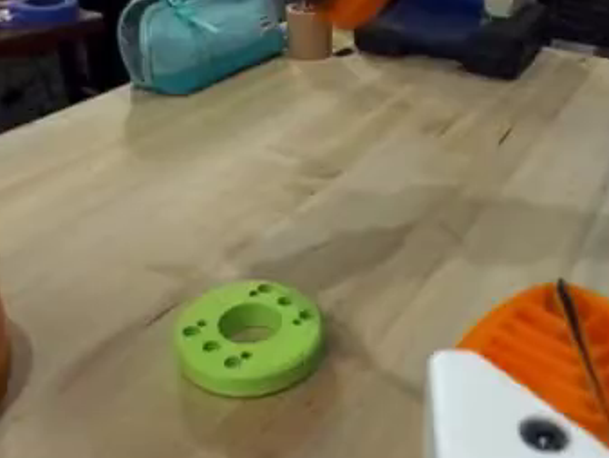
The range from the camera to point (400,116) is 72.2 centimeters.
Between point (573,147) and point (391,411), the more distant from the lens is point (573,147).
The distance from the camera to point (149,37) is 73.5 centimeters.
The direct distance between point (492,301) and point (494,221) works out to 10.8 centimeters.
